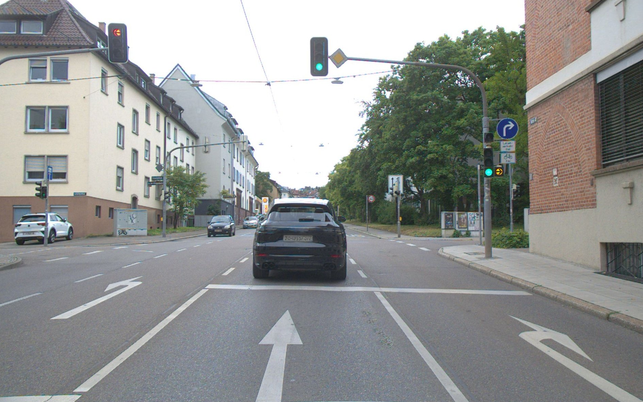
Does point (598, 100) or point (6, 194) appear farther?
point (6, 194)

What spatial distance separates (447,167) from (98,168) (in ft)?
74.4

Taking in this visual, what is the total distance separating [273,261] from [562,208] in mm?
8272

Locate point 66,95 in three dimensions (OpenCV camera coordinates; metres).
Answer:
(-15.60, -6.14, 33.79)

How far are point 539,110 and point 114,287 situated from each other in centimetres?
1221

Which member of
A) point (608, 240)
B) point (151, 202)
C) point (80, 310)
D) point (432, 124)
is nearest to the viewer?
point (80, 310)

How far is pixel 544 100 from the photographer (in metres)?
15.4

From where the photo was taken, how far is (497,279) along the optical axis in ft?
40.4

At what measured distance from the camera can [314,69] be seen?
51.8ft

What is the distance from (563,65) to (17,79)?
104 feet

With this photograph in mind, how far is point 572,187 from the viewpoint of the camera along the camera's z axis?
1389 centimetres

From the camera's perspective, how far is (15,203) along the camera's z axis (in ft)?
109

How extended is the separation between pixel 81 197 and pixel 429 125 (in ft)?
75.7

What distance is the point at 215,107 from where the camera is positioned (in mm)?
65019

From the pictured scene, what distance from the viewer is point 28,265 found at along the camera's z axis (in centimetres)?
1641

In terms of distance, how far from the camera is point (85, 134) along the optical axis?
33689 millimetres

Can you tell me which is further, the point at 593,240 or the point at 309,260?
the point at 593,240

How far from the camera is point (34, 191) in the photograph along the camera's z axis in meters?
33.4

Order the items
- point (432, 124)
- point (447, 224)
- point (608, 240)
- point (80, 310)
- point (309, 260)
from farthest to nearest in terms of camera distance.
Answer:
1. point (432, 124)
2. point (447, 224)
3. point (608, 240)
4. point (309, 260)
5. point (80, 310)

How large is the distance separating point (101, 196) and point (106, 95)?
638cm

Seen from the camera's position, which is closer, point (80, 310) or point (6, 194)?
point (80, 310)

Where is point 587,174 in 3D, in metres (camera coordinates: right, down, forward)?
(6.39, -0.61, 13.15)

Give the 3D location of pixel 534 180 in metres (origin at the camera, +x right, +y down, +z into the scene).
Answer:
(6.30, -0.57, 16.26)
